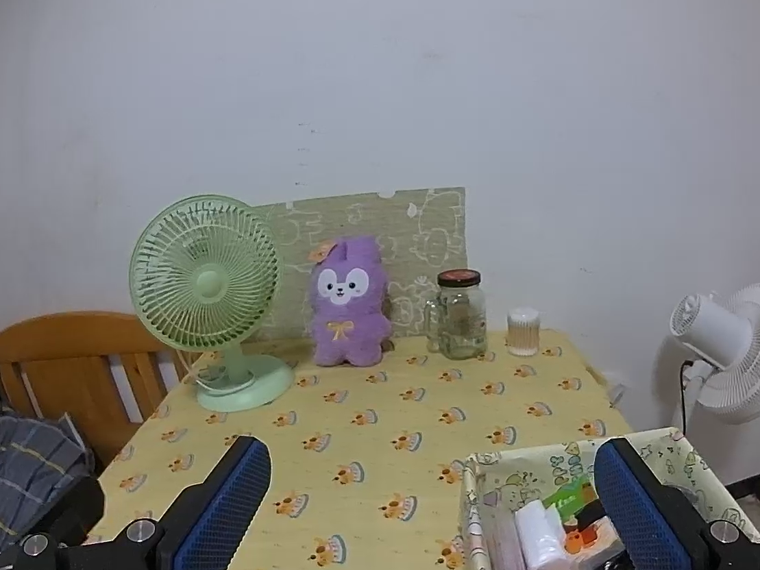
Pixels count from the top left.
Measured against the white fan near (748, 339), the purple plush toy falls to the left in the image.
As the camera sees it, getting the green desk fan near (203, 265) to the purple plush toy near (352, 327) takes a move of 16 cm right, 8 cm down and 22 cm forward.
